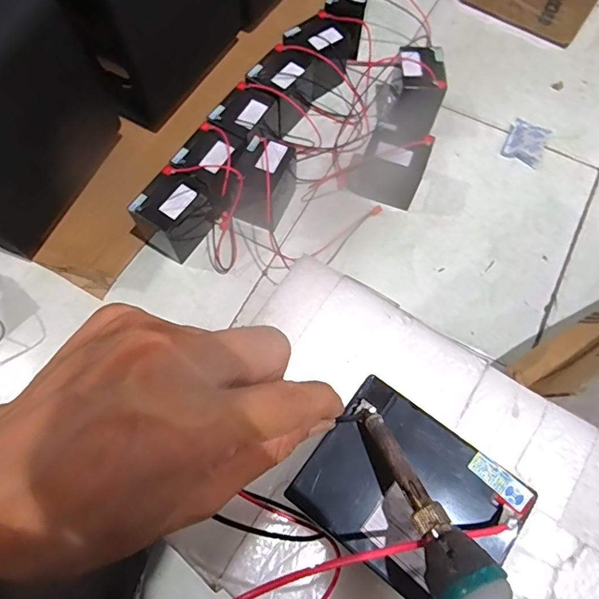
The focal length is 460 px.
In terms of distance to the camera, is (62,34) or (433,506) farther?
(62,34)

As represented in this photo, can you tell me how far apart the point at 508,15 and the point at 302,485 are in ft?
3.28

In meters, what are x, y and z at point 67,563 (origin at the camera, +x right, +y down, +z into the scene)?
(-0.070, 0.080, 0.137)

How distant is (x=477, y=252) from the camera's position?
0.71 m

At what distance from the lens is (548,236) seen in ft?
2.35

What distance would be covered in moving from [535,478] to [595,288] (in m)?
0.51

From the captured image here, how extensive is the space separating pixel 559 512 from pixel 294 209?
56.2cm

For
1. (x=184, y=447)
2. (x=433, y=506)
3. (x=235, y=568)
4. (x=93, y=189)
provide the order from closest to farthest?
1. (x=184, y=447)
2. (x=433, y=506)
3. (x=235, y=568)
4. (x=93, y=189)

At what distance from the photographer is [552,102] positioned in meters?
0.81

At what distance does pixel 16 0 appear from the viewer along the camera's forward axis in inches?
20.77

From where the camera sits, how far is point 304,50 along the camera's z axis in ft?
2.40

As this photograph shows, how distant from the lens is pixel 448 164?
29.57 inches

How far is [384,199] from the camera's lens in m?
0.72

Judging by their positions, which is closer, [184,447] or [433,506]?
[184,447]

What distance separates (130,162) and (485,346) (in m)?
0.64

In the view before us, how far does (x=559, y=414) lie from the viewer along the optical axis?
0.30m

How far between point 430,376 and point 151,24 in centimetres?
70.0

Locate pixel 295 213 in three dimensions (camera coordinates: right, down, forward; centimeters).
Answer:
(-0.6, -13.9, 73.7)

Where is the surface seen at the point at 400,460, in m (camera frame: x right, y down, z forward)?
(0.041, 0.066, 0.185)

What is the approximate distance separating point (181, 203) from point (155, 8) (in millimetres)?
320

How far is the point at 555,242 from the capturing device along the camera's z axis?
2.333 ft

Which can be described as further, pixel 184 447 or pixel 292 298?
pixel 292 298

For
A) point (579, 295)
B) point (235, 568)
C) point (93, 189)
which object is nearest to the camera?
point (235, 568)
